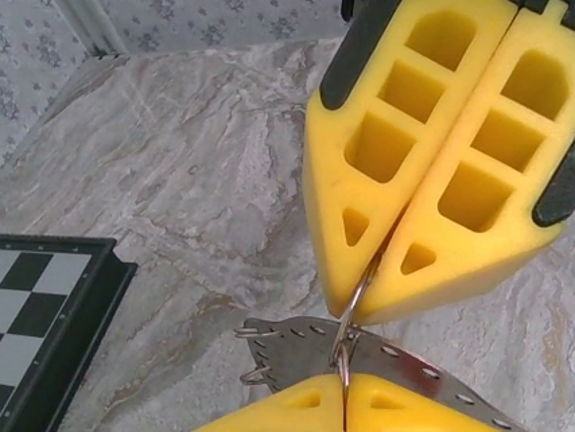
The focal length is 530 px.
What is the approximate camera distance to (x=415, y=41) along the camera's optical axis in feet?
0.325

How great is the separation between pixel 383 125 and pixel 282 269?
0.373 meters

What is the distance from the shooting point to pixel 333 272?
94mm

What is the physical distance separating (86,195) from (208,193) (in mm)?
150

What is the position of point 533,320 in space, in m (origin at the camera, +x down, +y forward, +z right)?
(0.076, 0.368, 0.178)

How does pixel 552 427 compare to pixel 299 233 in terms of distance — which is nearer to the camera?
pixel 552 427

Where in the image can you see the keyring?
[344, 349]

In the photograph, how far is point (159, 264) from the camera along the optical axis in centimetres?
51.0

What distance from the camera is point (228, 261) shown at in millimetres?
486

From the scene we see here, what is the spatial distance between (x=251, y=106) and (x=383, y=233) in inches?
21.84

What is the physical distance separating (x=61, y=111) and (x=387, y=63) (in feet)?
2.408

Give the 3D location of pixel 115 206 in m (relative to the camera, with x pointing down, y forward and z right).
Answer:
(-0.010, 0.581, -0.182)

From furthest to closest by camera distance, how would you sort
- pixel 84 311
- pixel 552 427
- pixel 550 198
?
pixel 84 311 → pixel 552 427 → pixel 550 198

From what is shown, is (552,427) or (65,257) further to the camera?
(65,257)

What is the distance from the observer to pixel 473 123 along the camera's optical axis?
0.298ft

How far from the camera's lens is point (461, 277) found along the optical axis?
0.090m

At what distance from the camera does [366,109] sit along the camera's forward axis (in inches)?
3.76

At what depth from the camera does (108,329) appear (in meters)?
0.477
